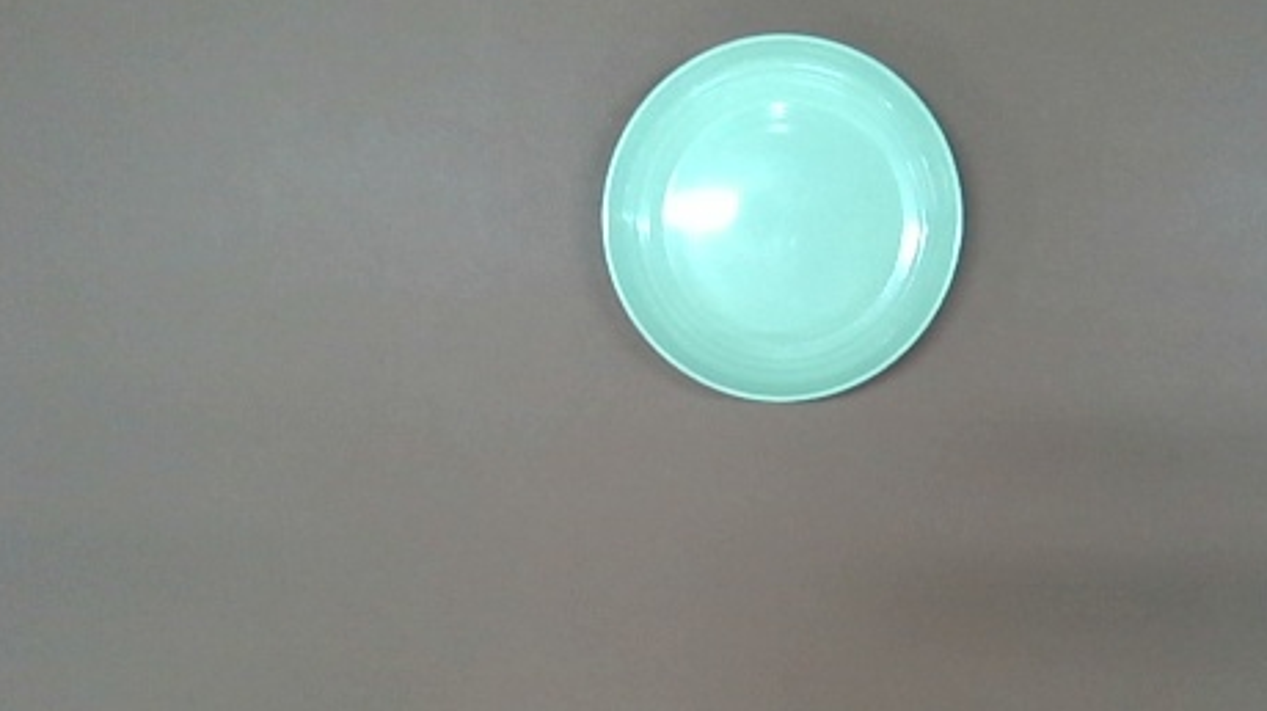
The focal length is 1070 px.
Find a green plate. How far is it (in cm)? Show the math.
Location: (780, 216)
Opposite edges: (783, 37), (783, 400)
Size in pixels = 400 − 37 = 363 px
Real size ≈ 20.0 cm
Depth = focal length × real size ÷ size in pixels = 1070 × 20.0 ÷ 363 = 59.0 cm
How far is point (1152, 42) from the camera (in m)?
0.59
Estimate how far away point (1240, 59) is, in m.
0.59
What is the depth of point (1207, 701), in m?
0.65
